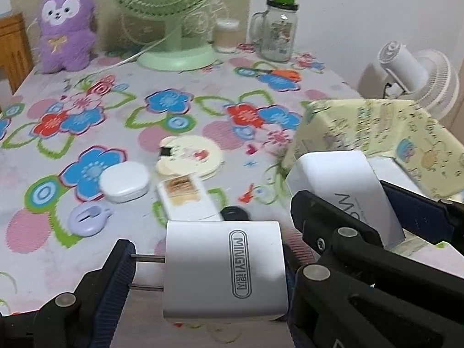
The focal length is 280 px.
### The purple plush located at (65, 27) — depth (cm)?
Approximately 47.5 cm.

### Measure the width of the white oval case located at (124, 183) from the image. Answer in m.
Approximately 0.055 m.

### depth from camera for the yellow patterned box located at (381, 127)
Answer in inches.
Approximately 11.8 in.

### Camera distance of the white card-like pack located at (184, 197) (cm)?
Approximately 26.6 cm.

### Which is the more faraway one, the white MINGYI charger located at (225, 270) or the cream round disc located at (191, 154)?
The cream round disc.

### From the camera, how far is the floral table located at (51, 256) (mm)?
Approximately 231 mm.

